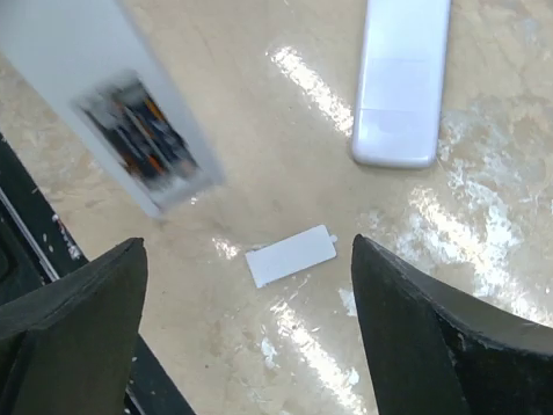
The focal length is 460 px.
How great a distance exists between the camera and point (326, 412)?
0.310 meters

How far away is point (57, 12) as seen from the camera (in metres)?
0.119

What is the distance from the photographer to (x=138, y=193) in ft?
0.555

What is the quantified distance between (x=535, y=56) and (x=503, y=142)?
0.060 meters

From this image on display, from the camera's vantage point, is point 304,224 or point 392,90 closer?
point 392,90

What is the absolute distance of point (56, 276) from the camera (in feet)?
1.226

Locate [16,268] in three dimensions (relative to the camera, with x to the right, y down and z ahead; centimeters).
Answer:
(-21.6, 5.1, 36.8)

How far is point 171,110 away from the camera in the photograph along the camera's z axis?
0.503 ft

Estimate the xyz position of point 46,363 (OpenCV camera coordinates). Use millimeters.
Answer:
(-38, 26, 74)

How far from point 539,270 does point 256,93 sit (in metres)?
0.221

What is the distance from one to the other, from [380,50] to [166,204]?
19.8 centimetres

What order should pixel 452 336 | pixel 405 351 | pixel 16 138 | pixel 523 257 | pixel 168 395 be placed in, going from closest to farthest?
pixel 452 336
pixel 405 351
pixel 523 257
pixel 168 395
pixel 16 138

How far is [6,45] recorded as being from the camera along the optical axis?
12.0 cm

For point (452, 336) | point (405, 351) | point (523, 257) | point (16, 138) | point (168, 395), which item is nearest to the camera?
point (452, 336)

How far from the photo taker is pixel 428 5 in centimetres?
29.8

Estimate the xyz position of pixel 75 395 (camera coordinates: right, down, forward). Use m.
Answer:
(-0.039, 0.037, 0.088)

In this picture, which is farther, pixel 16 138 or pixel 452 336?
pixel 16 138

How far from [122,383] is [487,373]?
9.1cm

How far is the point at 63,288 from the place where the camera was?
0.317 ft

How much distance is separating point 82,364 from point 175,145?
0.295 ft

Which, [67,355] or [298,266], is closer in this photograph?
[67,355]

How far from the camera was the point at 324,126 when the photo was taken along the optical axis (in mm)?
325
